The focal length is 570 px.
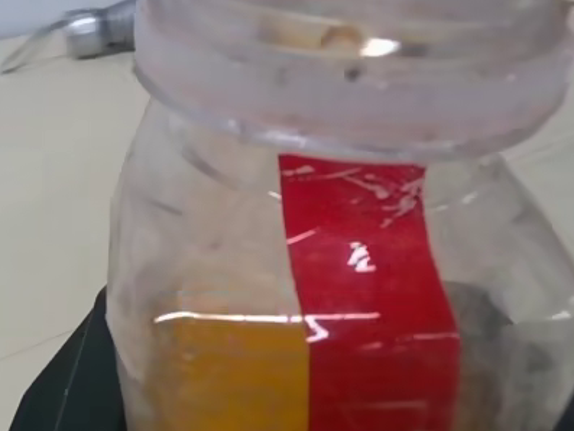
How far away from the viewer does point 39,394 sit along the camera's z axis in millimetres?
65

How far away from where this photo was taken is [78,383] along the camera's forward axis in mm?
63

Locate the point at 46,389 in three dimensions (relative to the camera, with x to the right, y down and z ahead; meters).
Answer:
(-0.028, 0.021, 0.065)

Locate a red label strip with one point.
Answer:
(366,368)

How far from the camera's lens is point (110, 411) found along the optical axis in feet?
0.20

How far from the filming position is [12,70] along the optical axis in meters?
0.44

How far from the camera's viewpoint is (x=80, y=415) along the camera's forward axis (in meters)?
0.06

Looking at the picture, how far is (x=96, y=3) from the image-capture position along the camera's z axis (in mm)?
518

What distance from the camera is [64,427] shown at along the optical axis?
0.06 m

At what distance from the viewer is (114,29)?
43.4 centimetres
